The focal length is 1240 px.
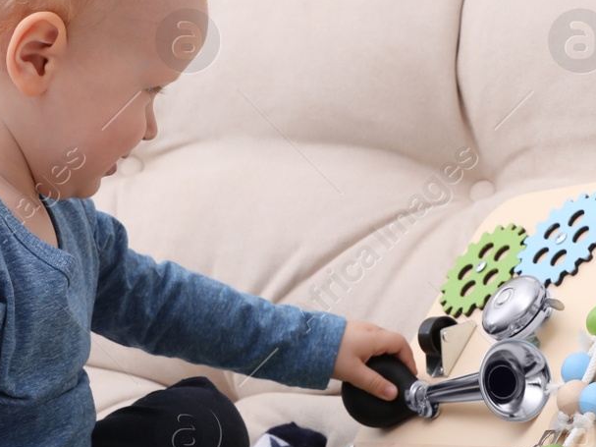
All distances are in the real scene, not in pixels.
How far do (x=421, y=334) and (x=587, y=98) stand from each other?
306 millimetres

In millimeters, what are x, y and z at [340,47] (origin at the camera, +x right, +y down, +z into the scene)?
(46, -188, 1331)

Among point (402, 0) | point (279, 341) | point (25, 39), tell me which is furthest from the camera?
point (402, 0)

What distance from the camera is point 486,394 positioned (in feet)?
3.17

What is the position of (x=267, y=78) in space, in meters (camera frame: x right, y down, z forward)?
(-0.03, -0.16, 1.37)

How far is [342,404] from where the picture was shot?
1.18 metres

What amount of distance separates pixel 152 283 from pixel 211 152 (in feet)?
1.04

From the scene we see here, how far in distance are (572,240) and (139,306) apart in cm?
39

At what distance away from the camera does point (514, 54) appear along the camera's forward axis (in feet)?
4.07

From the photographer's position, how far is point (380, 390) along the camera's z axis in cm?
106

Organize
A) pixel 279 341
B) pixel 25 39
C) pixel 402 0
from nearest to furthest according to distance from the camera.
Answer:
pixel 25 39, pixel 279 341, pixel 402 0

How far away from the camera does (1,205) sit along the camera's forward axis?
89 cm

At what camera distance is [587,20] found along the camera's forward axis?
1.21m

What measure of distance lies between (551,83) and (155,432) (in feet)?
1.68

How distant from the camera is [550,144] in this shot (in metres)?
1.23

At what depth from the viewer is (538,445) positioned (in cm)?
91

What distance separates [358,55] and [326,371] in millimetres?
382

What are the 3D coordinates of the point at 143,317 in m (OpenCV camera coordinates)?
(-0.14, 0.08, 1.13)

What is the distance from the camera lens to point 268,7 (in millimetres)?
1398

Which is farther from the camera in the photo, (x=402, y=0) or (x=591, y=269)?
(x=402, y=0)

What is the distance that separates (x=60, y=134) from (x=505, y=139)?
0.52m

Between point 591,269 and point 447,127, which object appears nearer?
point 591,269

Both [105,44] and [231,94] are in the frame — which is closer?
[105,44]
